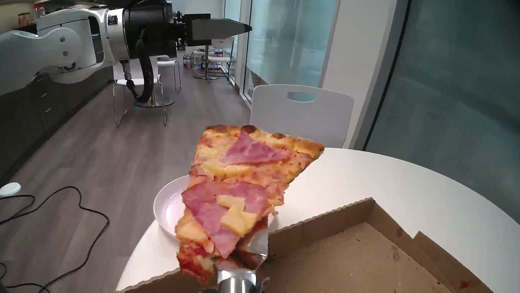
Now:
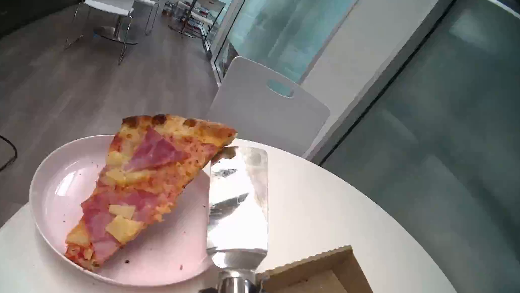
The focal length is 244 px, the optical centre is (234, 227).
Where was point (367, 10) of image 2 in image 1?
out of view
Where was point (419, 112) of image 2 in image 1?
[432, 67]
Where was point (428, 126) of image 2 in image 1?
[444, 77]
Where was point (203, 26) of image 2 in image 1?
[222, 65]
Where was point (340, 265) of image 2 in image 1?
[368, 214]
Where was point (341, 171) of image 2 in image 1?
[385, 146]
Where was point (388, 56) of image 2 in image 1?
[385, 29]
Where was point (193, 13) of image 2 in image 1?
[210, 57]
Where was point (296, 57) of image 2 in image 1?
[314, 57]
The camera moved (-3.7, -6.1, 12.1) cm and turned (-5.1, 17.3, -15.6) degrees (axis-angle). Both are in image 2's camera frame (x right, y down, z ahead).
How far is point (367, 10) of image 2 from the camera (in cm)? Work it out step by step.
Same point in image 1: out of view, so can't triangulate
Estimated depth ~ 94.8 cm
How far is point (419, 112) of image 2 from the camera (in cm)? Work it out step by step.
Same point in image 1: (432, 67)
Lens distortion: too large to triangulate
Estimated depth ~ 78.4 cm
